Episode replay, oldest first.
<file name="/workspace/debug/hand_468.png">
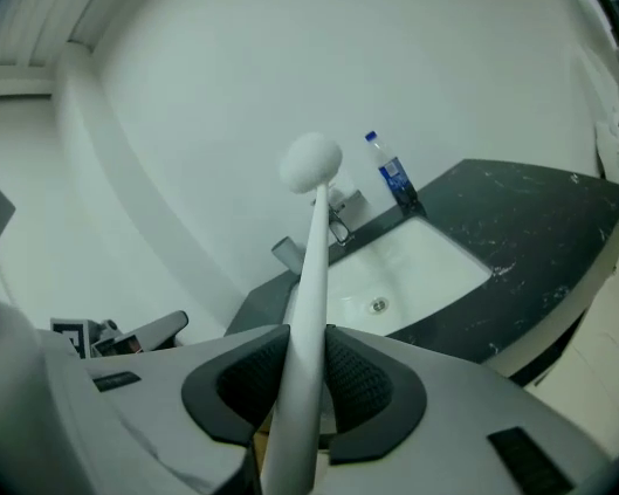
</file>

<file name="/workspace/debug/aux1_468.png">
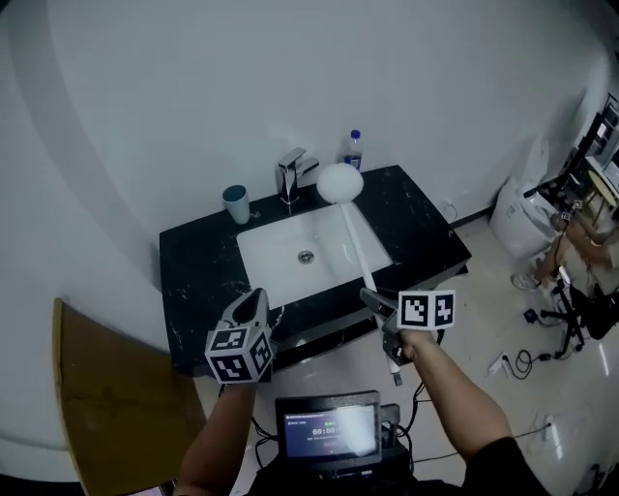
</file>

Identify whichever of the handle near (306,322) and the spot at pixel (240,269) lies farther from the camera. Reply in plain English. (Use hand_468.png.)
The spot at pixel (240,269) sits farther back.
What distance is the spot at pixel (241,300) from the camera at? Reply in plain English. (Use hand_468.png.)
Somewhere near 0.83 meters.
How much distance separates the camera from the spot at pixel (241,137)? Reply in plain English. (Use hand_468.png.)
Somewhere near 0.56 meters.
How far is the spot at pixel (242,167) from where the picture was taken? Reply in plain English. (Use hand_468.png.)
About 0.61 meters.
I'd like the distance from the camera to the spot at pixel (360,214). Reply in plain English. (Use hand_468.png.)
Close to 0.64 meters.
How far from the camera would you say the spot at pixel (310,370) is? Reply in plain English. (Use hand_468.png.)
The depth is 0.09 meters.
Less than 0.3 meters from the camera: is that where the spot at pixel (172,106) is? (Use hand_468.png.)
No
